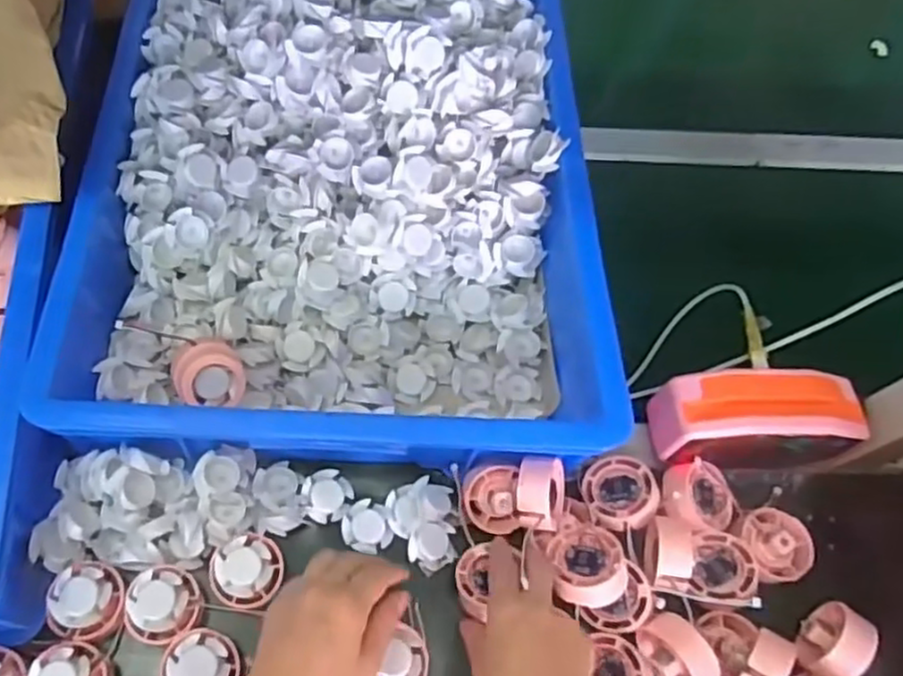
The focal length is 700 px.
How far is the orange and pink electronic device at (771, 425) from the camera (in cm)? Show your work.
Endpoints: (647, 418), (868, 418)
Real size ≈ 17.6 cm
Size in the image = 868 − 647 = 221 px
Distance = focal length × real size ÷ size in the image = 700 × 17.6 ÷ 221 = 55.7 cm
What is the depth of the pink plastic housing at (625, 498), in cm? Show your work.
Endpoints: (580, 493), (660, 493)
Real size ≈ 6.3 cm
Size in the image = 660 − 580 = 80 px
Distance = focal length × real size ÷ size in the image = 700 × 6.3 ÷ 80 = 55.1 cm
